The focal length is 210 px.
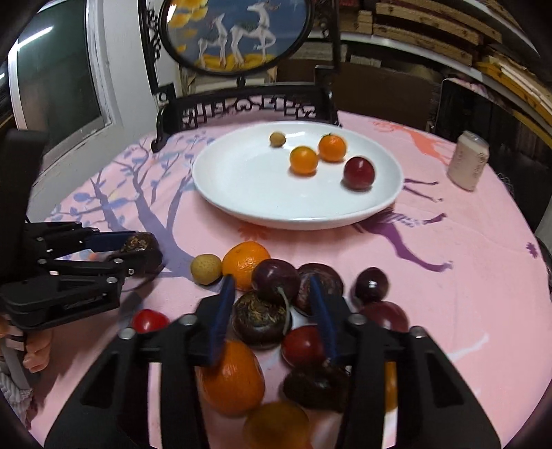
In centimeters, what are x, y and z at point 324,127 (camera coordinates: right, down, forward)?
(8.7, -16.6, 32.5)

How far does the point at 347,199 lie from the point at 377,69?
97.6 centimetres

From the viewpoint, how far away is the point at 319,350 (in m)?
0.104

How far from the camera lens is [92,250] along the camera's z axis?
0.140m

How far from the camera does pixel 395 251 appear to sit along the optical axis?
17.7cm

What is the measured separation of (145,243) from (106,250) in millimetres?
45

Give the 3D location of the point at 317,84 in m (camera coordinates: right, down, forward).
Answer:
(0.091, -0.289, 0.358)

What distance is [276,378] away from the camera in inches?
4.40

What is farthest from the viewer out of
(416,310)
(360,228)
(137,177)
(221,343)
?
(137,177)

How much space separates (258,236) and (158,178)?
209 millimetres

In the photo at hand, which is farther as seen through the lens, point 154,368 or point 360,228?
point 360,228

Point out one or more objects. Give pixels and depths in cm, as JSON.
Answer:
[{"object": "dark brown fruit", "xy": [260, 319], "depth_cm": 12.1}, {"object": "dark plum", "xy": [276, 280], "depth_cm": 12.2}]

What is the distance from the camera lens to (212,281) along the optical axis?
0.157m

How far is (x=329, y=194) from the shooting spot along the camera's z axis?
22.9cm

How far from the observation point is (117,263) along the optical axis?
115mm

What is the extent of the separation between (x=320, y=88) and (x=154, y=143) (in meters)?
0.365

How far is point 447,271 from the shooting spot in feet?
0.493

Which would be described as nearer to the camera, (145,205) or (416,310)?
(416,310)
